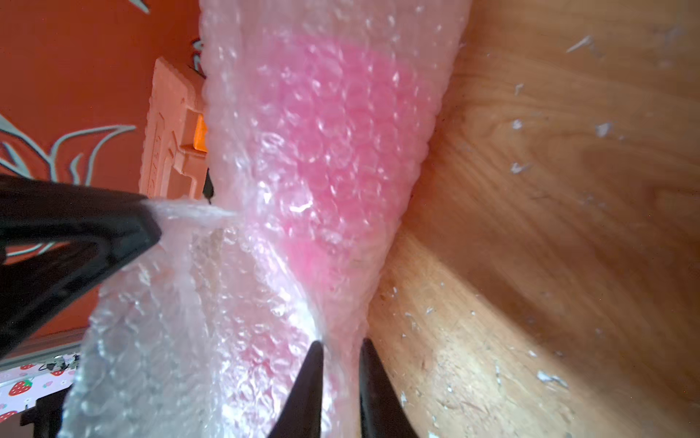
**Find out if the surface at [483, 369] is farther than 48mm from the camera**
Yes

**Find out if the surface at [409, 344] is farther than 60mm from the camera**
Yes

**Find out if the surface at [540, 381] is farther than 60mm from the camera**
Yes

